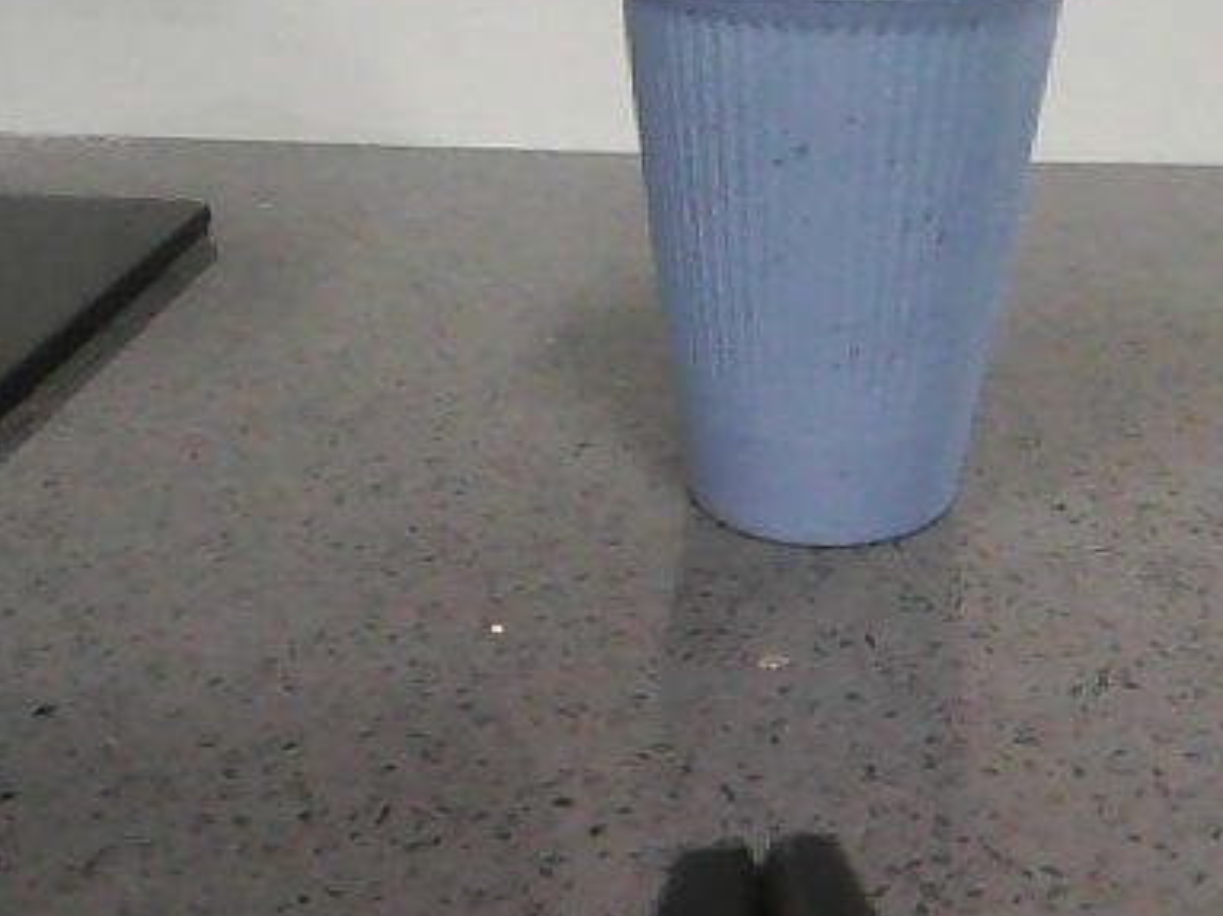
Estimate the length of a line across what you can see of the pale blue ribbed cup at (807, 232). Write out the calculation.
Physical span ≈ 6.7 cm
Edge pixels: (649, 232), (1017, 232)
Span in the image = 1017 − 649 = 368 px
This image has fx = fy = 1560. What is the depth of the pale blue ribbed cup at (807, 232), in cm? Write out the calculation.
Distance = focal length × physical span ÷ span in the image = 1560 × 6.7 ÷ 368 = 28.4 cm
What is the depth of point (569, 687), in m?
0.26
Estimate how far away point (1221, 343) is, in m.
0.41
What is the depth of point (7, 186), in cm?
50.1
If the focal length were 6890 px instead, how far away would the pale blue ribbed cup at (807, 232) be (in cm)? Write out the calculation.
Distance = focal length × physical span ÷ span in the image = 6890 × 6.7 ÷ 368 = 125.4 cm
